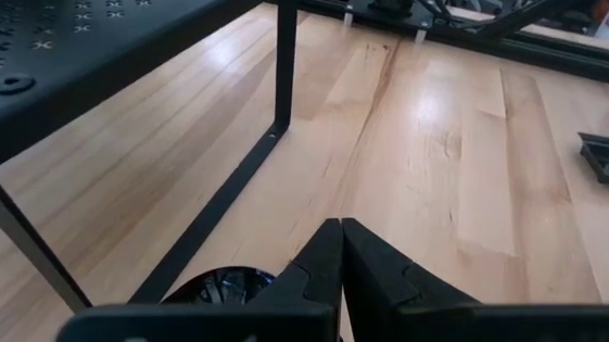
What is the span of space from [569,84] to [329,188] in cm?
39.0

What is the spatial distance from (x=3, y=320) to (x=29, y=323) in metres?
0.01

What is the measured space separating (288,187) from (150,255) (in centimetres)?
10.5

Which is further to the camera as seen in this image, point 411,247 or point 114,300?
point 411,247

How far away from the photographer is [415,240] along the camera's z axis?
24.1 cm

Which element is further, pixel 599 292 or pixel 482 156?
pixel 482 156

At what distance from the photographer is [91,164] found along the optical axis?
26.7 cm

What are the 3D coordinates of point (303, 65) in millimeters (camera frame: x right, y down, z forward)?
(-1, -123, 413)

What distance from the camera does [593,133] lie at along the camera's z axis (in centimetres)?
36.7

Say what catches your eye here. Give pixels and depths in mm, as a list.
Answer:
- round plate (216, 288): 177 mm

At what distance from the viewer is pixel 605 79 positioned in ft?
1.51

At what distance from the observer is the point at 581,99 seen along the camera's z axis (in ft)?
1.38

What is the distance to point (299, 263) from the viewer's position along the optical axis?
0.243 feet

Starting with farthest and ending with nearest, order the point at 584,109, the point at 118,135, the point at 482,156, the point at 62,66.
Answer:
the point at 584,109, the point at 482,156, the point at 118,135, the point at 62,66

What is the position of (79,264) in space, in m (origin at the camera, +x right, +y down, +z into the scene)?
(-0.132, 0.055, 0.207)

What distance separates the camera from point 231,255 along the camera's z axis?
22.0 cm

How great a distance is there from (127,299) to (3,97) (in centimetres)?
13.7

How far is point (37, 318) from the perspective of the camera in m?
0.18
